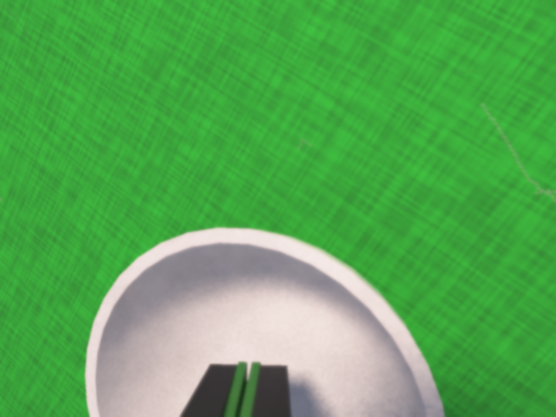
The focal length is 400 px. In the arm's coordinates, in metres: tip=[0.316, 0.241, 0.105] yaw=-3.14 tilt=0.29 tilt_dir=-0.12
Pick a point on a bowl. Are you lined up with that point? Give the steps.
Bowl: pixel (251, 320)
Going straight down, the gripper lands at: (279, 357)
Offset right in the picture ≈ -0.008 m
Offset up in the picture ≈ 0.009 m
Picture right, in the arm's axes = (cos(yaw), sin(yaw)) = (cos(-3.14), sin(-3.14)) = (-1.000, -0.002)
Picture up, in the arm's axes = (-sin(yaw), cos(yaw)) = (0.002, -1.000)
Move = offset right × picture right + offset up × picture up = -0.008 × (-1.000, -0.002) + 0.009 × (0.002, -1.000) = (0.008, -0.009) m
Target = tip + move = (0.316, 0.241) + (0.008, -0.009) = (0.324, 0.232) m
Length of the move = √(0.008² + (-0.009)²) = 0.012 m
Lined up (within 0.02 m)? 0.012 < 0.02, so yes
